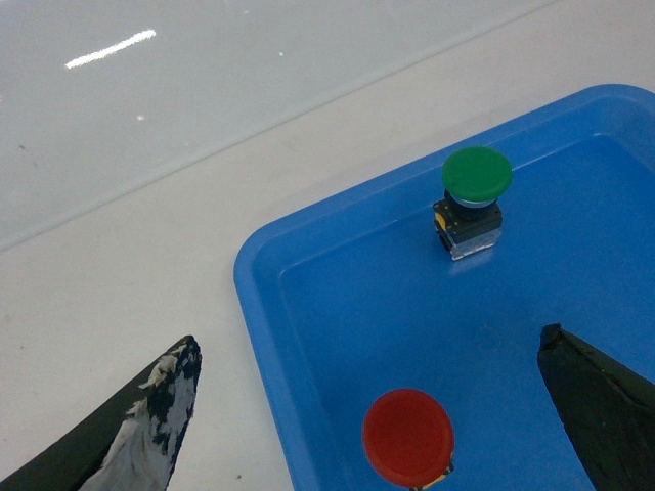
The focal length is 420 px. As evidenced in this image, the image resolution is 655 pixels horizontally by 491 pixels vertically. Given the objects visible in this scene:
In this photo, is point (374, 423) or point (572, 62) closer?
point (374, 423)

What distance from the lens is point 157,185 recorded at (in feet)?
1.225

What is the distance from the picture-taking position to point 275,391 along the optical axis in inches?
9.04

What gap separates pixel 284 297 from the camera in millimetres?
290

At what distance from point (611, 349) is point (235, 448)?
22.9 centimetres

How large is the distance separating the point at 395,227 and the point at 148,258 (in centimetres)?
19.8

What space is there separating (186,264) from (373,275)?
14.6cm

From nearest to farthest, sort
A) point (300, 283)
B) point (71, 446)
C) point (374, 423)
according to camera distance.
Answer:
point (71, 446), point (374, 423), point (300, 283)

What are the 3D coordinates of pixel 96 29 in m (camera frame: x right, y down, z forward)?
(-0.184, -0.175, 0.318)

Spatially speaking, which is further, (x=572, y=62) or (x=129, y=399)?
(x=572, y=62)

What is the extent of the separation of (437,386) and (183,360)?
18.9 cm

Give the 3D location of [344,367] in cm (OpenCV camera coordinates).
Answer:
(0.5, 7.1, 25.9)

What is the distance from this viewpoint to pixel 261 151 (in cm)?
37.1

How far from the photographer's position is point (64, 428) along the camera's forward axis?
0.904 feet

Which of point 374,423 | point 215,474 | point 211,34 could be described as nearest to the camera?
point 374,423

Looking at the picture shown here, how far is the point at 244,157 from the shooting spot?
1.219 ft

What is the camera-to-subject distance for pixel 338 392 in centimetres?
25.2

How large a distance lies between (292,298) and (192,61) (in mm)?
225

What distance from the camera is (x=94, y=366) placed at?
29.3cm

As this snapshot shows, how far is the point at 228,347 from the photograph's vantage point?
11.02 inches

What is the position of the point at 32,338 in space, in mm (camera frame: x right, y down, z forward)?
(-232, 64, 315)

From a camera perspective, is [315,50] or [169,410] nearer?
[169,410]

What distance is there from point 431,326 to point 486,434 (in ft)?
0.223
